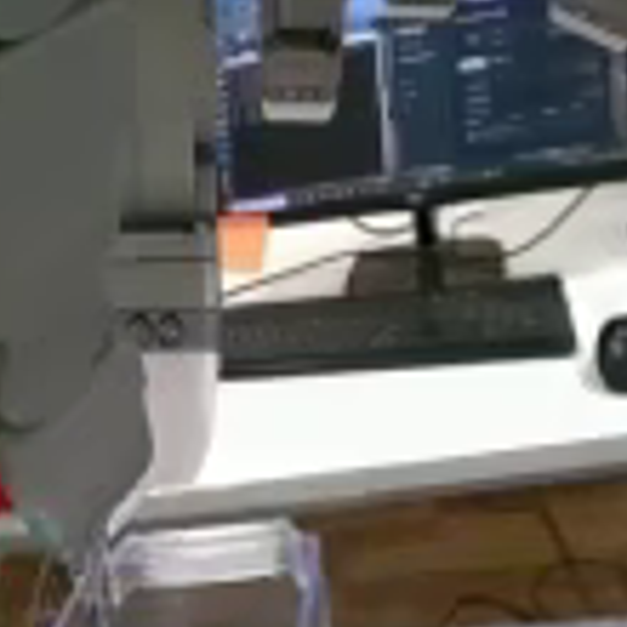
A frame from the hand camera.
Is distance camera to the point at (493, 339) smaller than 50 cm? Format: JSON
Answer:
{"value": false}
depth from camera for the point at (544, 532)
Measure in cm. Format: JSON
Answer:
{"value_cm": 183.0}
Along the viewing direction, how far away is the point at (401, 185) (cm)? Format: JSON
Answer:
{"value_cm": 98.5}
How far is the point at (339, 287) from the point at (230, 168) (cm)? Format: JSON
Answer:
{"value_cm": 18.6}
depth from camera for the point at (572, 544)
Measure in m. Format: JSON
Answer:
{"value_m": 1.781}
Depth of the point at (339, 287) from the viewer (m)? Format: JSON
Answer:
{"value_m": 1.027}
